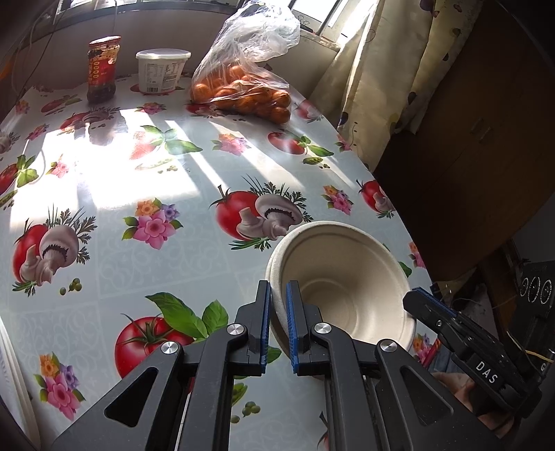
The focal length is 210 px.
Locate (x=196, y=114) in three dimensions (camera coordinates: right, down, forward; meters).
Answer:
(-0.137, -0.205, 0.309)

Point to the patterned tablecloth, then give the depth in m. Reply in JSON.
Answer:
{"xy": [103, 263], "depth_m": 0.138}

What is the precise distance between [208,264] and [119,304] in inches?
3.43

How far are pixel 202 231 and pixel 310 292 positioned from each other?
0.116 metres

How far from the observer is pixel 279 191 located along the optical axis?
0.876ft

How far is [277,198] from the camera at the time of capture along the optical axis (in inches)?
10.14

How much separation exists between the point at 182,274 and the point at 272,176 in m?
0.174

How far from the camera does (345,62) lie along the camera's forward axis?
495 millimetres

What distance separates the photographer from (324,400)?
0.463ft

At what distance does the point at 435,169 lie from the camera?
2.362ft

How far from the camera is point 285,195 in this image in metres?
0.268

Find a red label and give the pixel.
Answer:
[102,69]

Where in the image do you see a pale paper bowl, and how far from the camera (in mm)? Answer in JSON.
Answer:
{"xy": [347, 288], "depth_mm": 192}

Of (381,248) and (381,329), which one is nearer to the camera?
(381,329)

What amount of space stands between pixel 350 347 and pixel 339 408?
2.8cm

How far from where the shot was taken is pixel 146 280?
0.149 m

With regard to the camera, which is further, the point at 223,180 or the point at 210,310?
the point at 223,180

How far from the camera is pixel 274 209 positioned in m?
0.247

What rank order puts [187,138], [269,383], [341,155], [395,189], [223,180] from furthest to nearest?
[395,189] → [341,155] → [187,138] → [223,180] → [269,383]

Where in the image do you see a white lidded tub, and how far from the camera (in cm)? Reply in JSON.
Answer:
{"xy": [161, 70], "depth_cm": 27.3}

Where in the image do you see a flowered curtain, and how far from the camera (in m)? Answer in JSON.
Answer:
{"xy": [392, 69], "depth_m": 0.367}

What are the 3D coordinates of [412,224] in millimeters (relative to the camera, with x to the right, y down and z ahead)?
(662, -41, 880)
